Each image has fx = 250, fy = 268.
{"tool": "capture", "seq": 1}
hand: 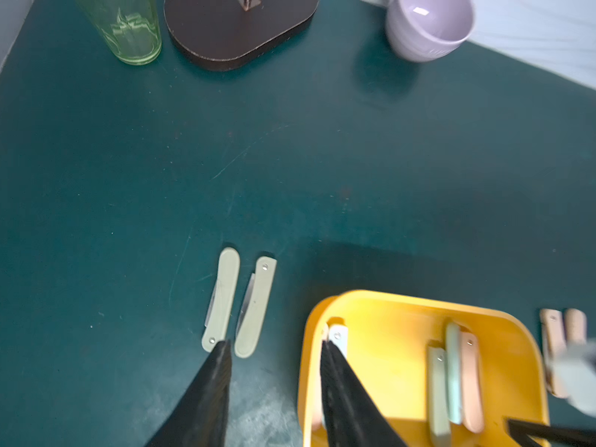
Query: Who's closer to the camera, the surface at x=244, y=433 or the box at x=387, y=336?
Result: The surface at x=244, y=433, by the look of it.
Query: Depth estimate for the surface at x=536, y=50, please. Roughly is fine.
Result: Looks like 43 centimeters.
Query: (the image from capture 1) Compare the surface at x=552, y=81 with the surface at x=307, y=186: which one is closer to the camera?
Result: The surface at x=307, y=186.
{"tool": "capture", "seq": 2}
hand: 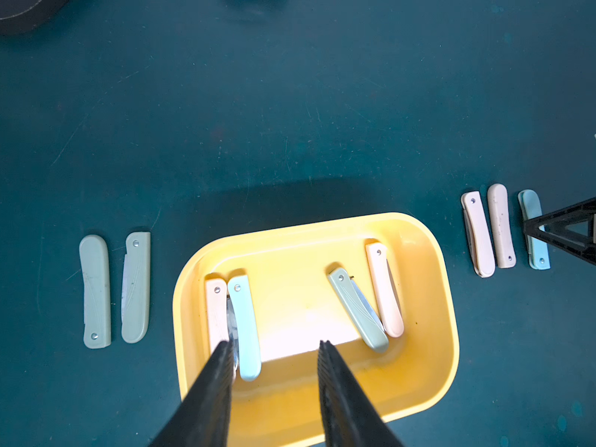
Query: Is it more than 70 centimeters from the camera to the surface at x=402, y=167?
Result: no
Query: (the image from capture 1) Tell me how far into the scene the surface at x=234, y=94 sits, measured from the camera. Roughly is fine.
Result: 31 centimeters.
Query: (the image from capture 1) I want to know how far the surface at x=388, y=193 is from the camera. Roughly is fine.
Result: Around 34 centimeters.
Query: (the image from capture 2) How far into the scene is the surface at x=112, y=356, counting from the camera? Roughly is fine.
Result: The depth is 23 centimeters.
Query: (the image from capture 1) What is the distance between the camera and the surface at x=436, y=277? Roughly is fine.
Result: Somewhere near 33 centimeters.
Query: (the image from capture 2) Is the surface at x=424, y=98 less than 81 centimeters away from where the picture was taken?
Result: yes
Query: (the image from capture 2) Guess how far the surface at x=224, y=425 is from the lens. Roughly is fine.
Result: Roughly 8 centimeters.
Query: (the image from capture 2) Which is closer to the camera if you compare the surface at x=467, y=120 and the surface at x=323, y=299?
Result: The surface at x=323, y=299 is closer to the camera.
